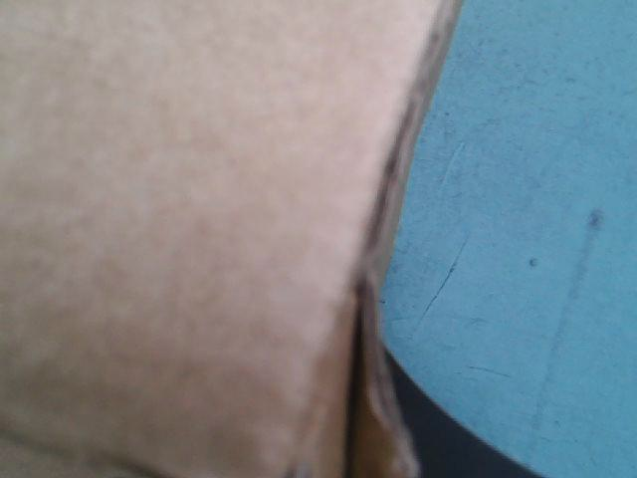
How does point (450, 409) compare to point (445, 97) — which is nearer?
point (450, 409)

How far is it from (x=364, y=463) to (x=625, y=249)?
216mm

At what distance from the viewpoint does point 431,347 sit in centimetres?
22.2

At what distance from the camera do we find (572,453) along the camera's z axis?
0.207 meters

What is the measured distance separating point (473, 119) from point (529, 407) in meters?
0.137

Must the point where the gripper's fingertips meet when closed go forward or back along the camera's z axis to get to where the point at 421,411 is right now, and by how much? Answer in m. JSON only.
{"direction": "back", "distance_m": 0.044}

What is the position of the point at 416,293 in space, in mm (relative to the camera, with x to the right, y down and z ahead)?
(46, 36, 229)

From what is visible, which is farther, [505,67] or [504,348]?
[505,67]

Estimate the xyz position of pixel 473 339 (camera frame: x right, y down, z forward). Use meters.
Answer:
(0.070, 0.055, 0.222)

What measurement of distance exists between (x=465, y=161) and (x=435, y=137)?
0.019 m

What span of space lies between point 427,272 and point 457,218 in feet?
0.100

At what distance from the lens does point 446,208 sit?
0.239 meters

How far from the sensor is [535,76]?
0.840 feet

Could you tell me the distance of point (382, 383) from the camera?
85 mm

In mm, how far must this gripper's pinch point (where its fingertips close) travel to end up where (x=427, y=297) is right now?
117

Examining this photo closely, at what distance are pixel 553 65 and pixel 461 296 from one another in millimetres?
132

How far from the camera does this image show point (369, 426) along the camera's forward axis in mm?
74

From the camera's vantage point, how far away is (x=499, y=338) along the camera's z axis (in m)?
0.222

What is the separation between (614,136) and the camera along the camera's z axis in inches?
9.62

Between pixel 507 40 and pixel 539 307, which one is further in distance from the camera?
pixel 507 40

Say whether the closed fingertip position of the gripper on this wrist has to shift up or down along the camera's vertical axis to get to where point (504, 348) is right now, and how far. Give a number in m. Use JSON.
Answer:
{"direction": "down", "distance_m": 0.027}

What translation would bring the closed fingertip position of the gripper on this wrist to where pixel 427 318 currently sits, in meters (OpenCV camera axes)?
(0.049, 0.015, 0.103)

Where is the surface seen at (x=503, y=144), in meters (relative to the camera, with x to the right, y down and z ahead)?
(0.093, -0.035, 0.247)

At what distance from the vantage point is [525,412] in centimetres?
21.3

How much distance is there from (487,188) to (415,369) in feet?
0.306
